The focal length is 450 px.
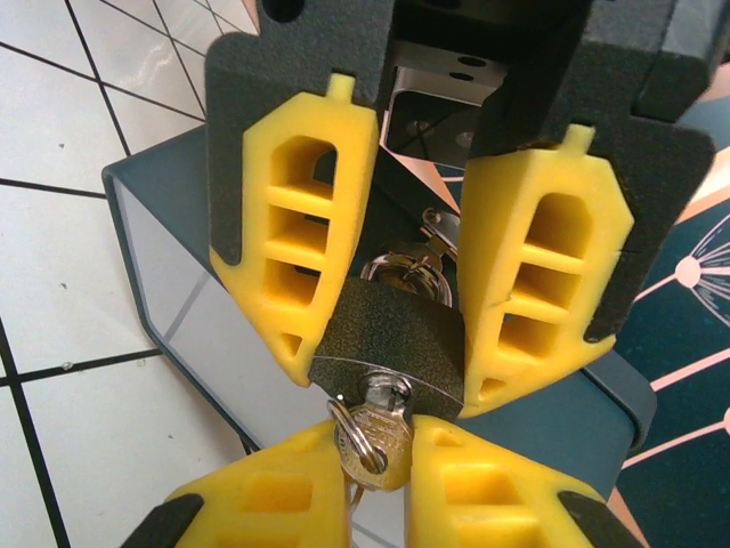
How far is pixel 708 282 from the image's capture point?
440 mm

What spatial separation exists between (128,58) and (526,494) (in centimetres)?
40.8

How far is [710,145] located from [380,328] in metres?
0.062

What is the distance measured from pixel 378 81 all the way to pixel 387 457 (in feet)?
0.199

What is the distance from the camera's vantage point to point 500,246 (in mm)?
75

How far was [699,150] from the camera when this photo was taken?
62 mm

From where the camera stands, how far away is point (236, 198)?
7.4 cm

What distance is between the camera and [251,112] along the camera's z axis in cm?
6.6

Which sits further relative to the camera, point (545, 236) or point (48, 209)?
point (48, 209)

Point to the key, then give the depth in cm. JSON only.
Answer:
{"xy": [387, 440], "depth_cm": 8.0}

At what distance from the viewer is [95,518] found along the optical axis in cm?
17.8

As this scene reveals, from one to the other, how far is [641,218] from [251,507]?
0.074m

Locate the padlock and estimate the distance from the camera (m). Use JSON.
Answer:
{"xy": [388, 332], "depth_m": 0.093}

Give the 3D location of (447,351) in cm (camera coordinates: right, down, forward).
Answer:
(1.7, 1.5, 9.4)

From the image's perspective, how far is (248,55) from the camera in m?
0.063

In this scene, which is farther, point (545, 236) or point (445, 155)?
point (445, 155)

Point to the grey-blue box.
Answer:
[170,228]

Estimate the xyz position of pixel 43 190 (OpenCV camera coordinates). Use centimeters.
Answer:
(-16.7, -4.6, 23.3)

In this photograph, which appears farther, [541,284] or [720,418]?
[720,418]

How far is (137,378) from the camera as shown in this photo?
0.223 meters
